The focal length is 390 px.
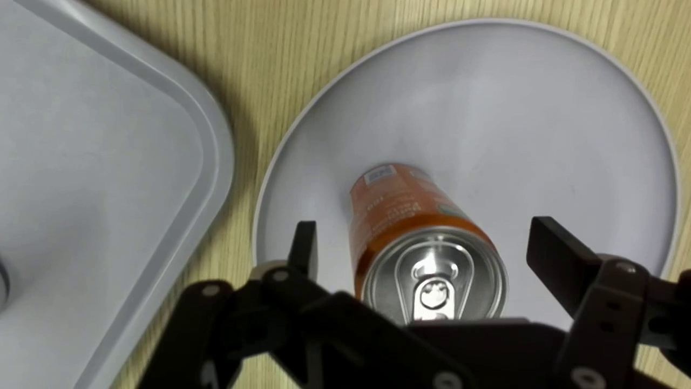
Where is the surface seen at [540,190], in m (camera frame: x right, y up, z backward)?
(0.120, -0.001, -0.248)

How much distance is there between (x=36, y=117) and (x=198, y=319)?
190 millimetres

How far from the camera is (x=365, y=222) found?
0.170 meters

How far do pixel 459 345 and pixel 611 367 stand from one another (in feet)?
0.091

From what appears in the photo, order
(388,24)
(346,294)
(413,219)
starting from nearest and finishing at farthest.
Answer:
(346,294) < (413,219) < (388,24)

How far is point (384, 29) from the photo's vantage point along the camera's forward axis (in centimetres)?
21.7

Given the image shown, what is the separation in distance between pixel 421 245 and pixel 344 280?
0.123 meters

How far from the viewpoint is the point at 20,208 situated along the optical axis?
224 millimetres

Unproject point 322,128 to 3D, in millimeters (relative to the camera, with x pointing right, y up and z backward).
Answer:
(-15, 35, -224)

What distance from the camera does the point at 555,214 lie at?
0.254 meters

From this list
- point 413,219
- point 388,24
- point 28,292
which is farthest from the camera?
point 28,292

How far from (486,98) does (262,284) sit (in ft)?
0.579

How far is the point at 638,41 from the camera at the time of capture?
0.230m

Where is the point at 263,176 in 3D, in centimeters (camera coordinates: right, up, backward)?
(-5.1, 0.8, -23.5)

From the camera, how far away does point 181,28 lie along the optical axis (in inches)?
8.20

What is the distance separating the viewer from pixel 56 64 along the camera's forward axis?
20.5 centimetres

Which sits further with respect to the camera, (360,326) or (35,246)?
(35,246)

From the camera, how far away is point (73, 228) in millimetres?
230

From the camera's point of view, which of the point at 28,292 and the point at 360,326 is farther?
the point at 28,292

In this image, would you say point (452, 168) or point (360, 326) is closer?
point (360, 326)

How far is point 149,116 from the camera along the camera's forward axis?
216 mm

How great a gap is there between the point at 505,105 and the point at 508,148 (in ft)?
0.087
